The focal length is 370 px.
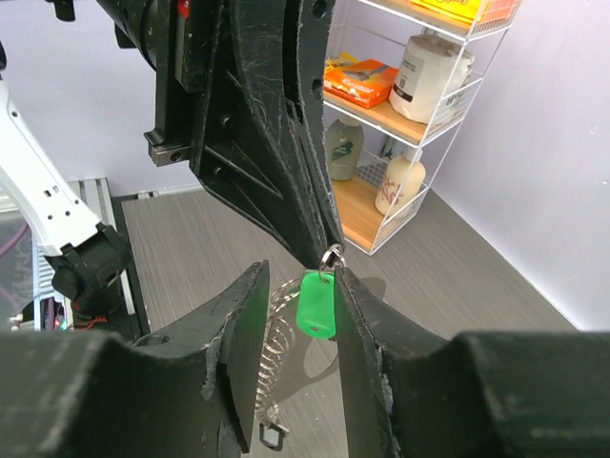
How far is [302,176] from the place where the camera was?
0.163m

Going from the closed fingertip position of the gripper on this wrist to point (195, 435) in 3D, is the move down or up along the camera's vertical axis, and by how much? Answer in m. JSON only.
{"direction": "down", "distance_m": 0.017}

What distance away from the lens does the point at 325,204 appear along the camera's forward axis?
173 mm

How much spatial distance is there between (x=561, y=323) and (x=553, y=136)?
0.347 metres

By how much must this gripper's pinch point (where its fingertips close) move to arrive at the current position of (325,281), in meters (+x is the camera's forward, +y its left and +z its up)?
(0.024, -0.012, -0.007)

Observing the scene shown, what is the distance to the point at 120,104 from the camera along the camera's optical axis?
655mm

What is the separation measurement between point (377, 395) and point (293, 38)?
14.0 centimetres

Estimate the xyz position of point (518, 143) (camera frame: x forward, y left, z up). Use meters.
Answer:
(0.738, -0.424, 0.169)

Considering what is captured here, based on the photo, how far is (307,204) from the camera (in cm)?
16.6

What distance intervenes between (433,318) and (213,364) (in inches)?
25.25

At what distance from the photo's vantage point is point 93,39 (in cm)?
56.8

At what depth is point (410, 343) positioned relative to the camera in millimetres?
72

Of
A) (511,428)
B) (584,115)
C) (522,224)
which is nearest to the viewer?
(511,428)

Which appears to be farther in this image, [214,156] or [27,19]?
[27,19]

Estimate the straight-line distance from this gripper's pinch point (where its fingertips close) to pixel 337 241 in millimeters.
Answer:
35

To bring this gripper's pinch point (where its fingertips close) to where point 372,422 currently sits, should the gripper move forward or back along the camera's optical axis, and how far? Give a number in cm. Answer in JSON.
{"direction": "back", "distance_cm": 8.2}

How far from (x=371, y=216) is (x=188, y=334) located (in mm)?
745

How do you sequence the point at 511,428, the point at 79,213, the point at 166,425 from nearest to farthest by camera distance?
the point at 511,428 < the point at 166,425 < the point at 79,213

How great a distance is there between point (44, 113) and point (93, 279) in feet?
1.167

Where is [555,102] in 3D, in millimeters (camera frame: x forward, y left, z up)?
(667, -450, 228)

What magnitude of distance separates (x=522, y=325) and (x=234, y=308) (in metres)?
0.719

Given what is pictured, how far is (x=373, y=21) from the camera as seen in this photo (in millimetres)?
747

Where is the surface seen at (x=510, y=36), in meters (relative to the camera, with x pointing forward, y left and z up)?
(0.713, -0.394, 0.370)

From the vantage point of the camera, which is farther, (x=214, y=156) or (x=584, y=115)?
(x=584, y=115)

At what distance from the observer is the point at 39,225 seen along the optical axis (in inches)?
16.52

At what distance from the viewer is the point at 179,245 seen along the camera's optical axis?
0.665 meters

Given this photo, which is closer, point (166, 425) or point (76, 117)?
point (166, 425)
